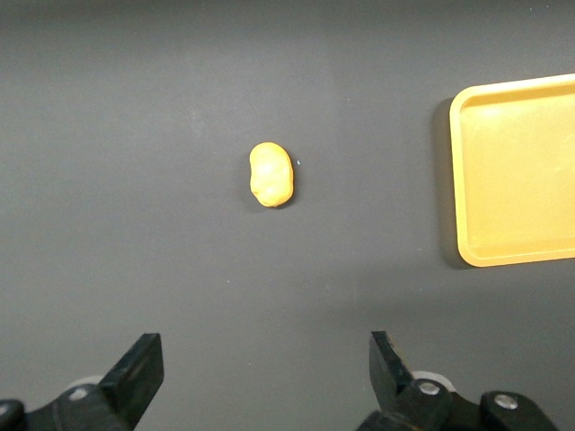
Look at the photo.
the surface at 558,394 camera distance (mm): 565
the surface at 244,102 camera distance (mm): 540
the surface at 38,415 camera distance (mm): 103
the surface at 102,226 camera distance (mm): 568
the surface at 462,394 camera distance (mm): 572
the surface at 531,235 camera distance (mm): 538
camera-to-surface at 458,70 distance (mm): 521
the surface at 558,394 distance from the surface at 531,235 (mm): 269
